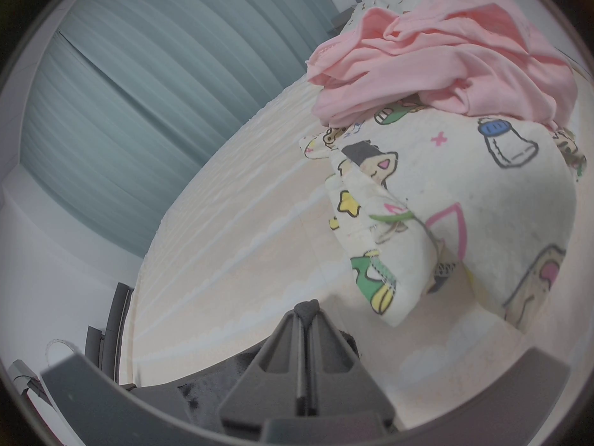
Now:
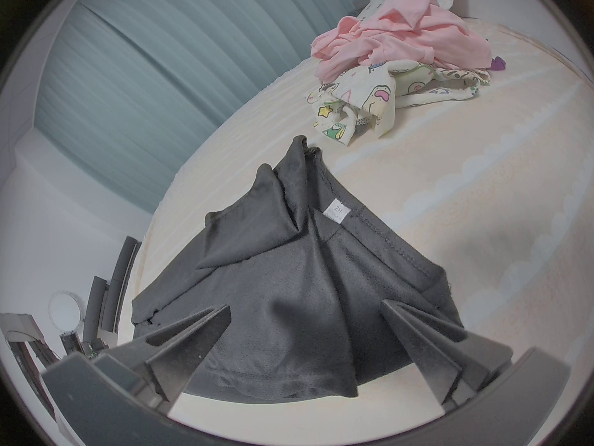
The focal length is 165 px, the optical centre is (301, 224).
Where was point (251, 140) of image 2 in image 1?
[229, 212]
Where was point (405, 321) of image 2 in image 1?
on the gripper
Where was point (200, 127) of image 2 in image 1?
[183, 166]
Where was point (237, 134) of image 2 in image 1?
[215, 191]
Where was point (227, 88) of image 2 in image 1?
[208, 123]
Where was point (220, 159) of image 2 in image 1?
[196, 229]
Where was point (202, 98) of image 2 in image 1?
[183, 136]
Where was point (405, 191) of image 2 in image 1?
out of view
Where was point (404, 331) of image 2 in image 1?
on the gripper
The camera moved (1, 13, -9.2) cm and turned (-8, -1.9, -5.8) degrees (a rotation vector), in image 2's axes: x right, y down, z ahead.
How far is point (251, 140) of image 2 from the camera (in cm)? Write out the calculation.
Same point in image 1: (229, 212)
Lens distortion: too large to triangulate
Estimated depth ≈ 36.0 cm
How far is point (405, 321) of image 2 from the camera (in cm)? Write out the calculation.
Same point in image 1: it moves with the camera, so can't triangulate
Estimated depth ≈ 6.2 cm
